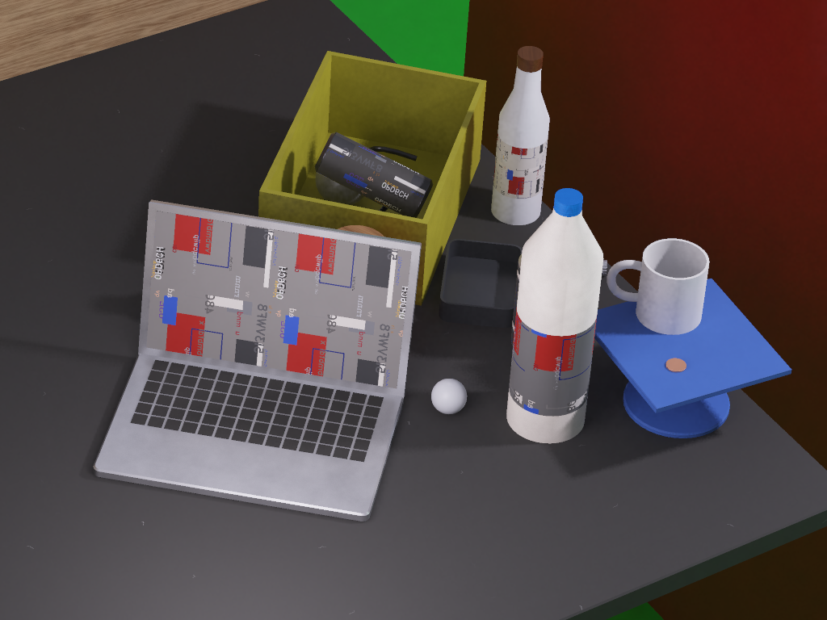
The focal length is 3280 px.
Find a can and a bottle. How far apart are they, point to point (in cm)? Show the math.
Can: pixel (373, 175), depth ≈ 383.1 cm
Bottle: pixel (522, 144), depth ≈ 387.8 cm
Offset across the image ≈ 17.9 cm
Depth offset = 387.8 - 383.1 = 4.7 cm
Distance = sqrt(offset across the image^2 + depth offset^2) = sqrt(17.9^2 + 4.7^2) = 18.5 cm
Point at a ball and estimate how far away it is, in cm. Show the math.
Location: (449, 396)
Edge pixels: (431, 396), (466, 396)
Apparent size = 466 - 431 = 35 px
True size ≈ 3.9 cm
Distance = focal length * true size / apparent size = 3280 * 3.9 / 35 = 365.5 cm
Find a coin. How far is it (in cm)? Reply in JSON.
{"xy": [676, 365], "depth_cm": 361.6}
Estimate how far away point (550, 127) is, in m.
4.459
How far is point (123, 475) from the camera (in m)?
3.552
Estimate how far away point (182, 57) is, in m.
4.189
